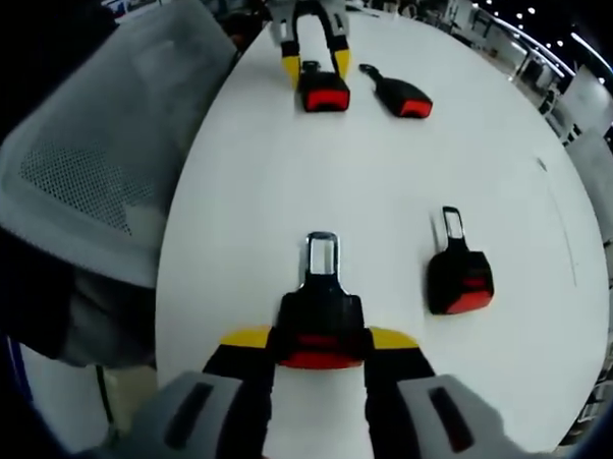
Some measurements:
From the viewpoint of this photo, the surface at (x=482, y=207) is 17.1 centimetres away.
From the camera's viewpoint, the farther of the surface at (x=169, y=276) and the surface at (x=388, y=91) is the surface at (x=388, y=91).
Looking at the surface at (x=472, y=366) and the surface at (x=414, y=164), the one further back is the surface at (x=414, y=164).
Seen from the camera, of the surface at (x=220, y=174) and the surface at (x=273, y=263) the further one is the surface at (x=220, y=174).
